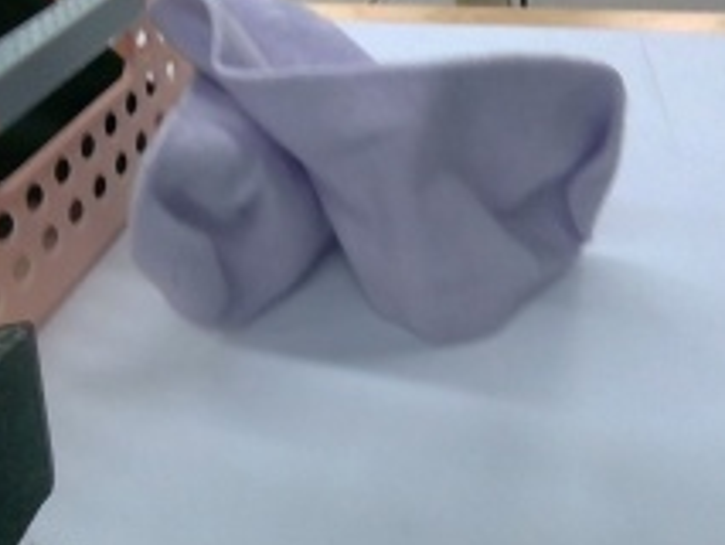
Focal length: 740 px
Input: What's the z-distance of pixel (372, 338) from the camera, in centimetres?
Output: 22.9 centimetres.
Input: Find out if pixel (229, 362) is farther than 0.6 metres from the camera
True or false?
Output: False.
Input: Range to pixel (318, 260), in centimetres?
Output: 26.0 centimetres.
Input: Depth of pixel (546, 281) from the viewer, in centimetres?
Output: 23.8 centimetres.
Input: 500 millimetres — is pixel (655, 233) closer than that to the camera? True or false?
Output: True.
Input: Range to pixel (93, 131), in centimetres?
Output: 24.6 centimetres.
